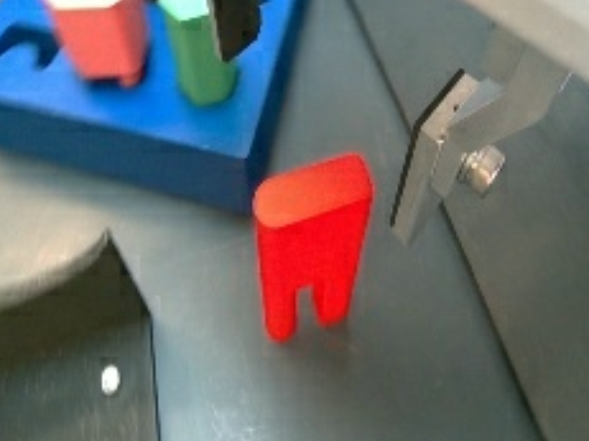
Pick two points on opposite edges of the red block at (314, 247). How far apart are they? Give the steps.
Real size ≈ 5.2 cm
Edges: (259, 253), (363, 243)
Apparent size = √((363 - 259)² + (253 - 243)²) = 104 px
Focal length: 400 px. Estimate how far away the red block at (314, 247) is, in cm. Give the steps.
Depth = focal length · real size / apparent size = 400 · 5.2 / 104 = 20.0 cm
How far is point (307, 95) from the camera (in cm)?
34.2
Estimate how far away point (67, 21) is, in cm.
23.7
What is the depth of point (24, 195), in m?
0.293
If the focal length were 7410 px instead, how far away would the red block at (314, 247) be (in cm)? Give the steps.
Depth = focal length · real size / apparent size = 7410 · 5.2 / 104 = 370.5 cm
